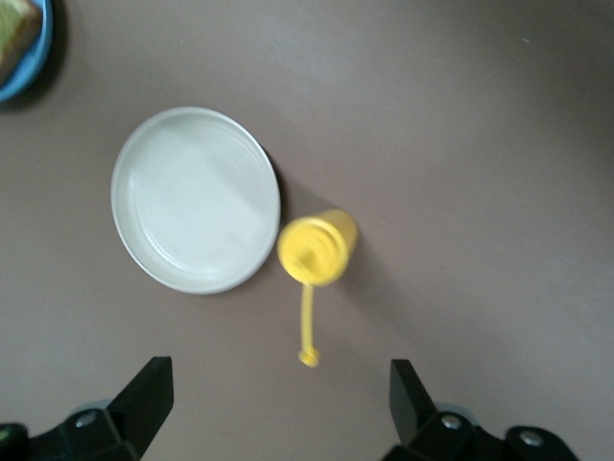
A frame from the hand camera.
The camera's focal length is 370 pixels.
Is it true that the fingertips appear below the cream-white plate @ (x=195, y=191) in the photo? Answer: Yes.
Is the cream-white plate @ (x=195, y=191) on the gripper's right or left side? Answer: Left.
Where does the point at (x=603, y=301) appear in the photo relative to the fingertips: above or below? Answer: Above.
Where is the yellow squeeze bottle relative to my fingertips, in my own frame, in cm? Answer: 2 cm to the right, 4 cm up, 9 cm forward.
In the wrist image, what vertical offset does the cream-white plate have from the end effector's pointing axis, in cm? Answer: 8 cm up.
